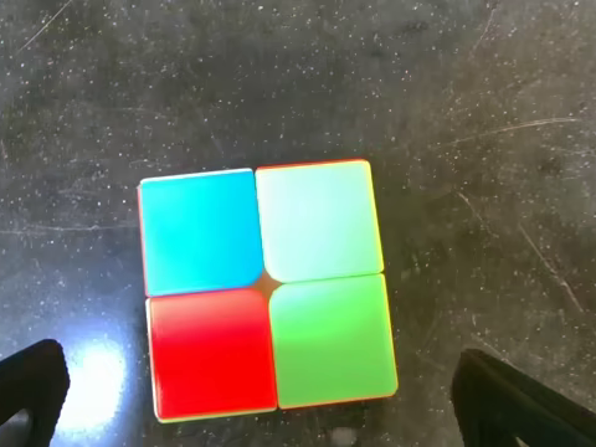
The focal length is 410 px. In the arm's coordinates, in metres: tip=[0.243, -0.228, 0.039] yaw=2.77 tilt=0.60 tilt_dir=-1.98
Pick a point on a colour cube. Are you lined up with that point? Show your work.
Colour cube: at (268, 292)
Where the gripper would land, going straight down: (261, 371)
Offset right in the image ≈ 0.000 m
Offset up in the image ≈ 0.019 m
Image right, in the arm's axes = (cos(yaw), sin(yaw)) = (cos(2.77), sin(2.77)) = (-0.932, 0.363)
Image up, in the arm's axes = (-sin(yaw), cos(yaw)) = (-0.363, -0.932)
Move = offset right × image right + offset up × image up = 0.000 × (-0.932, 0.363) + 0.019 × (-0.363, -0.932) = (-0.007, -0.018) m
Target = tip + move = (0.243, -0.228) + (-0.007, -0.018) = (0.236, -0.246) m
Length of the move = √((-0.007)² + (-0.018)²) = 0.019 m
Lined up (within 0.02 m)? 0.019 < 0.02, so yes
